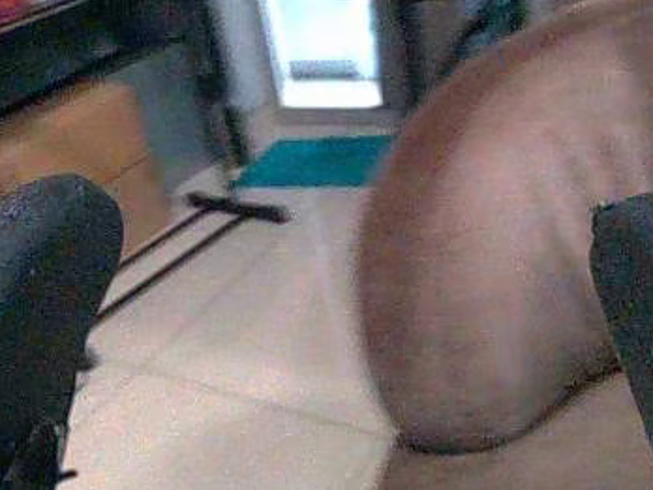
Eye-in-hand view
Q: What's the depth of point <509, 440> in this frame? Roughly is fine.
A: Looks like 75 cm.
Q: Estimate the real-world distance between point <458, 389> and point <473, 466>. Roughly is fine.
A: Roughly 7 cm.
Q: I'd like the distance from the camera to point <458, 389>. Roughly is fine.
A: Roughly 71 cm.
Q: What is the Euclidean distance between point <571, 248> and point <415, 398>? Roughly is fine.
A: About 21 cm apart.
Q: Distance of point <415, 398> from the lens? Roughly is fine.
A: Roughly 71 cm from the viewpoint.
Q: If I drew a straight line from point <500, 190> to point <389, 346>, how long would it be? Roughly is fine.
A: approx 18 cm
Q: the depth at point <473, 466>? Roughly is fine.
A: Its depth is about 72 cm.
